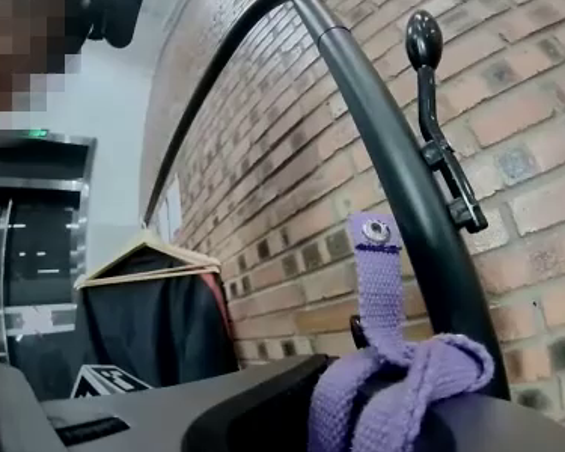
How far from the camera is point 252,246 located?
604mm

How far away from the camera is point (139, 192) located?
244.9cm

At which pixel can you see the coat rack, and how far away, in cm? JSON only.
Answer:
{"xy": [409, 187], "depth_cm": 9.9}

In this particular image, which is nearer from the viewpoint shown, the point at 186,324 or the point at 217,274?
the point at 186,324

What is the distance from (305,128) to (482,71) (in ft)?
1.137

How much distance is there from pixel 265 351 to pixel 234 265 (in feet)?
0.852

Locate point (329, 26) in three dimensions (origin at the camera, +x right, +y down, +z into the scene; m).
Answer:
(0.028, -0.149, 0.137)

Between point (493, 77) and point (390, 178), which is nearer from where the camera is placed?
point (390, 178)

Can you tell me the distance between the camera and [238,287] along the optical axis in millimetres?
657

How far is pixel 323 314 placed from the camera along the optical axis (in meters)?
0.412

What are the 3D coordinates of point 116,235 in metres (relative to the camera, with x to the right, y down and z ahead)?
(-1.081, 0.052, 1.376)

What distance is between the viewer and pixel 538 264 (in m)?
0.161

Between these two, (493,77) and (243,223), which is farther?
(243,223)

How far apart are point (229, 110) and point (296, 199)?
500 mm

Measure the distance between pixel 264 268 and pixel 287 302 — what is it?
0.348 ft

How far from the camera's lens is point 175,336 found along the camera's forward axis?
2.032 ft

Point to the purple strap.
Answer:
(378, 381)

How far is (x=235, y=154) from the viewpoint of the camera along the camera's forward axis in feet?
2.311

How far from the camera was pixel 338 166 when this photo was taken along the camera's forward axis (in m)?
0.402
